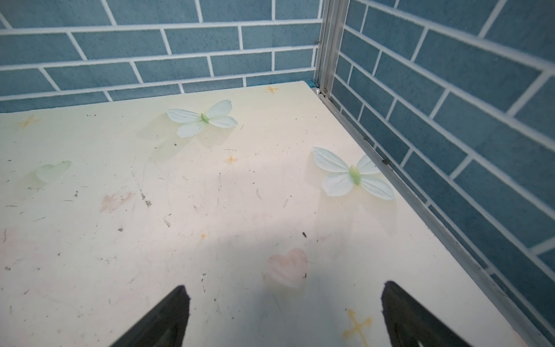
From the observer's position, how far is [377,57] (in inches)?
12.28

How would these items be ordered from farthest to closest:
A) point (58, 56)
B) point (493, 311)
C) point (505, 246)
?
point (58, 56)
point (505, 246)
point (493, 311)

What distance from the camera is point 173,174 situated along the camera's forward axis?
238 millimetres

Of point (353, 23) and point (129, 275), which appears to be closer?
point (129, 275)

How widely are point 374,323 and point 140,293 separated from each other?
18.7 centimetres

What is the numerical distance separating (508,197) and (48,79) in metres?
0.638

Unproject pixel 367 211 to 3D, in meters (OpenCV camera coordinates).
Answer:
(0.094, 0.031, 0.216)

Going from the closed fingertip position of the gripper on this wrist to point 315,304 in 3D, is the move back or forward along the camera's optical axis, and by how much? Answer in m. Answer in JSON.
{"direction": "forward", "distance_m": 0.064}

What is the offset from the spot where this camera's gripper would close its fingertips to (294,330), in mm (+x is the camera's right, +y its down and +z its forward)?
(10, 54, 53)

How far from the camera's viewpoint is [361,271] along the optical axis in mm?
176

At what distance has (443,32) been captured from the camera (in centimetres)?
21.7

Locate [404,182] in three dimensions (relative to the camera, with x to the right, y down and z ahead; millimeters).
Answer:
(193, 0, 309)

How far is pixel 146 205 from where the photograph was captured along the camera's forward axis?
0.687 feet

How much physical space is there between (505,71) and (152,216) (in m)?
0.360

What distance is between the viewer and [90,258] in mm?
173

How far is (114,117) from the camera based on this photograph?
1.006ft

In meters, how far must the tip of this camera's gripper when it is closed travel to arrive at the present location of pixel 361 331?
0.099

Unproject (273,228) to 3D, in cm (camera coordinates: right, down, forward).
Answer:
(-0.9, 4.5, 19.8)

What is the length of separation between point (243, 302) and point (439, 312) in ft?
0.520

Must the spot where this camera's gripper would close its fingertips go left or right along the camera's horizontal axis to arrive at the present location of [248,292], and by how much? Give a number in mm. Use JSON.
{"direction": "left", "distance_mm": 27}

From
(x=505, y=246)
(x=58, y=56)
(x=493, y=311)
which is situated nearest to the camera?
(x=493, y=311)

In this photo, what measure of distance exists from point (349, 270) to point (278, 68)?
0.394 m

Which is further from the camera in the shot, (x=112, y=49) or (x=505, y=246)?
(x=112, y=49)

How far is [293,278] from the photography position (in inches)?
6.69

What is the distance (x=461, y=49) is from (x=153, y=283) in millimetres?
364

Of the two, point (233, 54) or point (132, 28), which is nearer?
point (132, 28)

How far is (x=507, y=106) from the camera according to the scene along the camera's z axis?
180 mm
